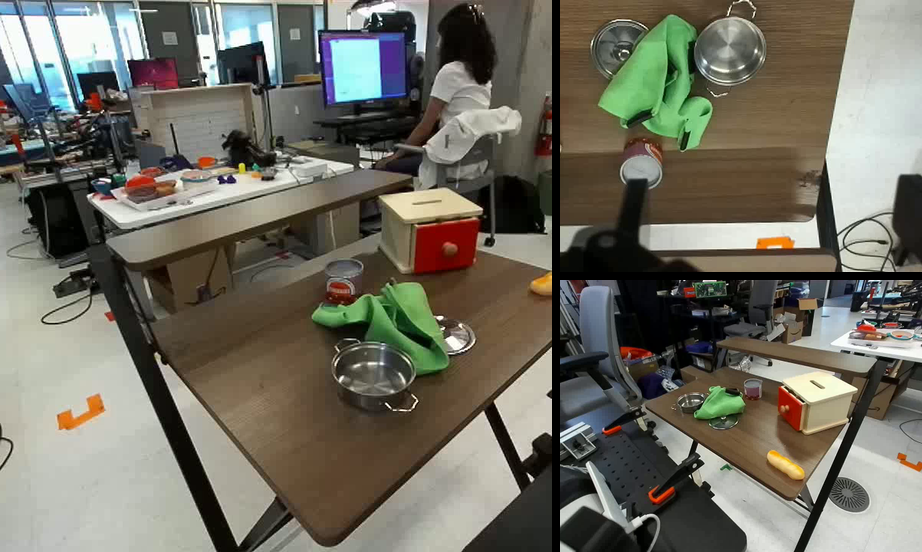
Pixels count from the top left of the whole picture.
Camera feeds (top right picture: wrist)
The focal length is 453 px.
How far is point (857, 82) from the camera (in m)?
1.38
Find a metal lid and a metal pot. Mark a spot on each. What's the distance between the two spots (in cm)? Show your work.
Metal lid: at (617, 46), depth ≈ 64.7 cm
Metal pot: at (730, 51), depth ≈ 64.4 cm
Difference in the image plane ≈ 16.1 cm
Depth difference = 64.7 - 64.4 = 0.3 cm
Straight-line distance = √(difference in the image plane² + depth difference²) = √(16.1² + 0.3²) = 16.1 cm
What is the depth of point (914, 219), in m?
0.15
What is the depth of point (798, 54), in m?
0.66
